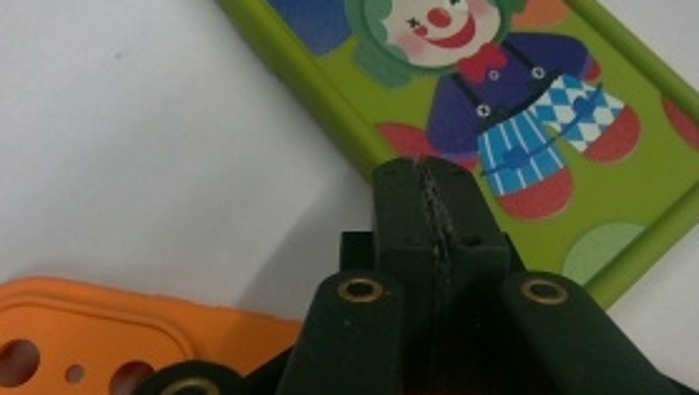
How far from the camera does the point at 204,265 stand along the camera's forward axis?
119 mm

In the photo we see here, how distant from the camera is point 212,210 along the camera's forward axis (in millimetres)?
124

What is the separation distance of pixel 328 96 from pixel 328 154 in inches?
0.58

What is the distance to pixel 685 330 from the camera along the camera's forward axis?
4.69 inches

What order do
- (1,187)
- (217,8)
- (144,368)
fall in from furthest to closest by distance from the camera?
(217,8)
(1,187)
(144,368)

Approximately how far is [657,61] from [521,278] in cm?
9.1

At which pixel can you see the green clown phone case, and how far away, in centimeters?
[453, 56], 12.9 centimeters

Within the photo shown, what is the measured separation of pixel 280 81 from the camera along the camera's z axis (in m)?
0.137

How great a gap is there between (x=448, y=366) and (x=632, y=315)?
6.4 cm

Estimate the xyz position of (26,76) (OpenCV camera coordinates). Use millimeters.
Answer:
(-79, -30, 134)

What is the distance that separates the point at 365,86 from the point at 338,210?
0.029 m

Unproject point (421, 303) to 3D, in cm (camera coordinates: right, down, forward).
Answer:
(1.0, 1.5, 7.6)

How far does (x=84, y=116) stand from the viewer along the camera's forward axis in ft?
0.430

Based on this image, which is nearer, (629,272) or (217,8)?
(629,272)

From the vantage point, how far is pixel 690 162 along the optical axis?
12.1 cm

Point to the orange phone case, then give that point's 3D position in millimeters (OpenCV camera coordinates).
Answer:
[76, 371], at (-48, 30, 99)

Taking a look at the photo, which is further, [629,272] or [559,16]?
[559,16]

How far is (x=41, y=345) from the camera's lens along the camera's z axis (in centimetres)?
9.9

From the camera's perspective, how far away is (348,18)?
131mm
